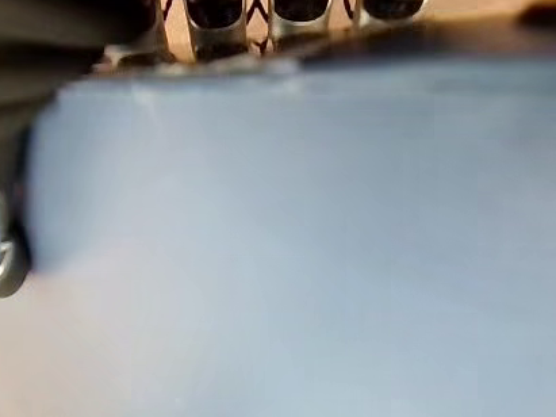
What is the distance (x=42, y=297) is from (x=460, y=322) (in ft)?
0.341

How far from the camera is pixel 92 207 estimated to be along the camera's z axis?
90mm

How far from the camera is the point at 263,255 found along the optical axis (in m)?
0.076

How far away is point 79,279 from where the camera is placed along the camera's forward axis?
0.102m

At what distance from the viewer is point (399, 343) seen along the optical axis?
0.071 meters

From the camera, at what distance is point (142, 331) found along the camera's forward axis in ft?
0.319

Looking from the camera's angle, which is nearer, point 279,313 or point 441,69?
point 441,69

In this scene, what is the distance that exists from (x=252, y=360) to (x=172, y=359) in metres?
0.022

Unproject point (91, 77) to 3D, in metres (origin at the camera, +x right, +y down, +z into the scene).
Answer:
(-0.036, -0.026, 0.080)

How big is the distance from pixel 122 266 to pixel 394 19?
0.084 metres

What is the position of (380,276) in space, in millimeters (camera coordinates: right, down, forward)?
(15, 10, 69)

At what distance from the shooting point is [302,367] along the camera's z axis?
80 millimetres

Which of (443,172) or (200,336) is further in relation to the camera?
(200,336)

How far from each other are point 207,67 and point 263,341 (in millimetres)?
51

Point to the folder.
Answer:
(325,287)

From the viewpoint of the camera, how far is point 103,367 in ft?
0.363

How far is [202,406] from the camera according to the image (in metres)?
0.097
